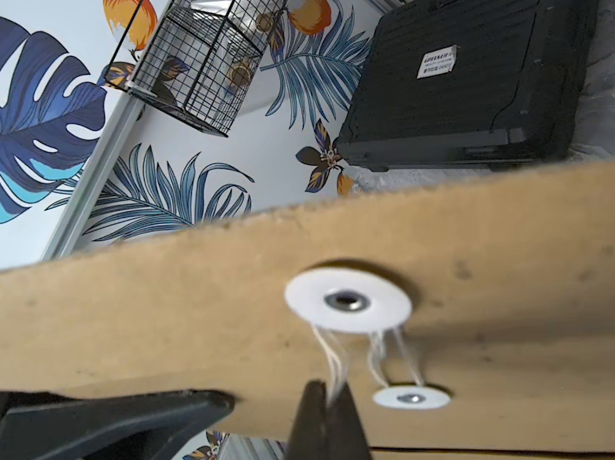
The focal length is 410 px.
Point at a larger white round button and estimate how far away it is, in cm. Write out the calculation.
Position in the image: (348, 302)
Endpoints: (284, 293), (411, 308)
Apparent size = √((411 − 284)² + (308 − 293)²) = 128 px
True size ≈ 2.6 cm
Distance = focal length × true size ÷ apparent size = 410 × 2.6 ÷ 128 = 8.3 cm
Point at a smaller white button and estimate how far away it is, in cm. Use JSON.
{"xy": [411, 398], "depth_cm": 14.2}
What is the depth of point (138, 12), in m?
0.603
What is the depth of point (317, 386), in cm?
9.0
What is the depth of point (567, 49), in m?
0.459
